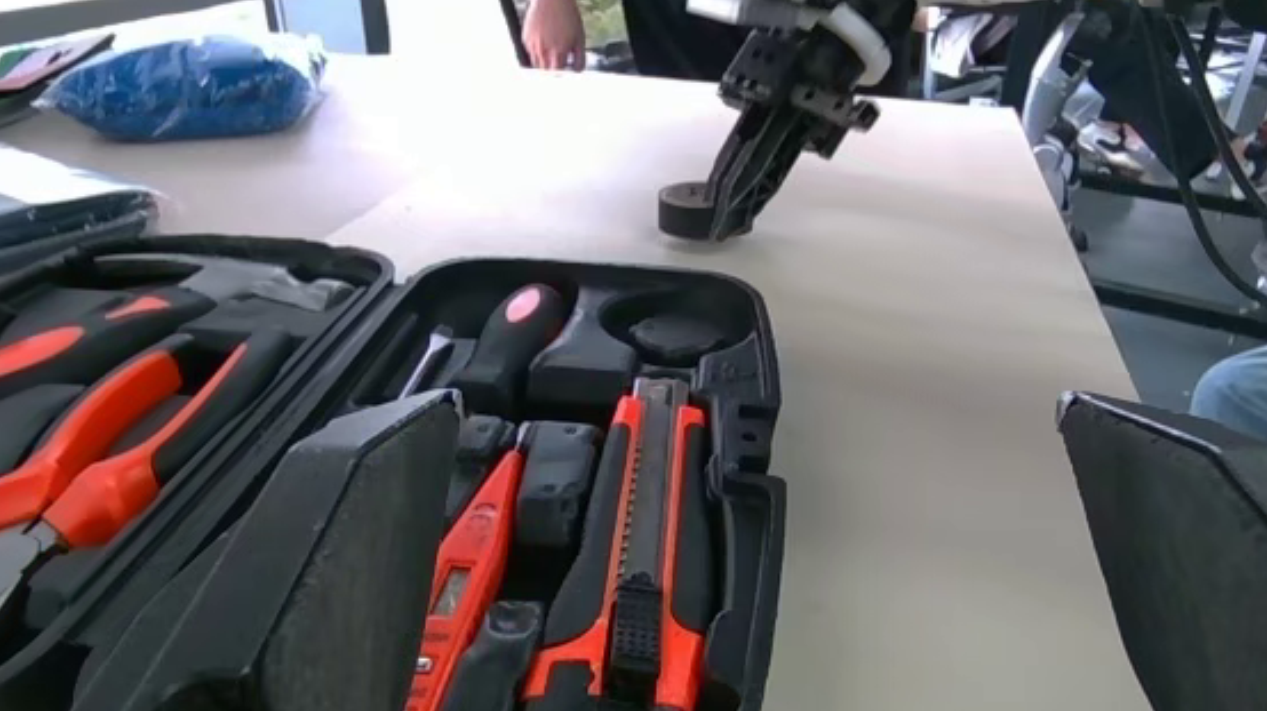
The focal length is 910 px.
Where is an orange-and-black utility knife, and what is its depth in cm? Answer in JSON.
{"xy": [611, 691], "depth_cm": 20.1}
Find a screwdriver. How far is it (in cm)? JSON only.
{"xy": [524, 321], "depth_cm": 33.5}
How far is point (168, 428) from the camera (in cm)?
24.6
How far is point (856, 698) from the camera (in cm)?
22.1
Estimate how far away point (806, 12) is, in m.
0.406
